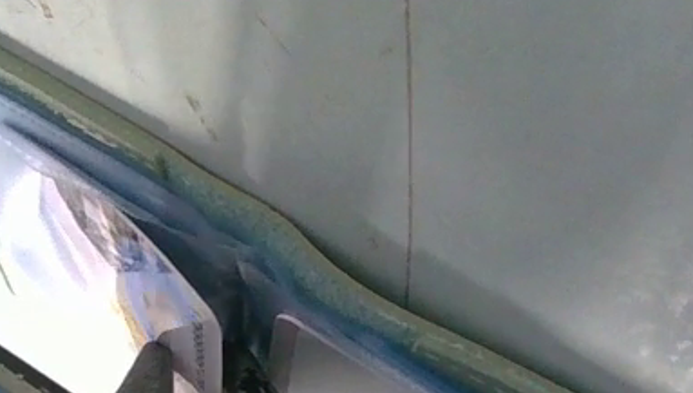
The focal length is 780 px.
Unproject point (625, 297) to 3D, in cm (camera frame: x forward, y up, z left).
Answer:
(8.3, -1.0, -2.7)

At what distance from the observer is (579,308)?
88mm

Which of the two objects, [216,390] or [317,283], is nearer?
[317,283]

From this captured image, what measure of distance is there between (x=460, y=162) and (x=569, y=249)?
14mm

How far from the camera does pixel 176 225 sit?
4.39 inches

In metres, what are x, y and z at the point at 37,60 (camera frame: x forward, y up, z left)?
(0.112, 0.020, 0.046)

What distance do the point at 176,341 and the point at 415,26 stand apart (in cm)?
8.1

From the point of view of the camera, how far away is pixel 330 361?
0.116 meters

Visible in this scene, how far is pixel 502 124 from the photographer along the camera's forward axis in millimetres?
75

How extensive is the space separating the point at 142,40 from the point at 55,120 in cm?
2.6

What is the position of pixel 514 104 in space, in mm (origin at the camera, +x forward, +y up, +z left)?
(73, 8, -14)

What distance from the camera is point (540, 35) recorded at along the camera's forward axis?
67mm

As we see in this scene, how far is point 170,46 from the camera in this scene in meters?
0.093

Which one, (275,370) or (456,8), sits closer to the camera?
(456,8)

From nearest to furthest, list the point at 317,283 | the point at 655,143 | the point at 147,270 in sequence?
the point at 655,143, the point at 317,283, the point at 147,270

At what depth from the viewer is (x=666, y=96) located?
6.5cm

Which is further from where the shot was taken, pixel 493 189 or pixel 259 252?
pixel 259 252

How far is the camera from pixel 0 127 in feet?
0.390

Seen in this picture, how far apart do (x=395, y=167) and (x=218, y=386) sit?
0.201ft

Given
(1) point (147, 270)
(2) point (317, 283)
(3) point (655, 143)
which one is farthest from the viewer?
(1) point (147, 270)

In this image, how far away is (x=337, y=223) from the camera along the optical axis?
0.100 m

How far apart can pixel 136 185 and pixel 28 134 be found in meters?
0.021
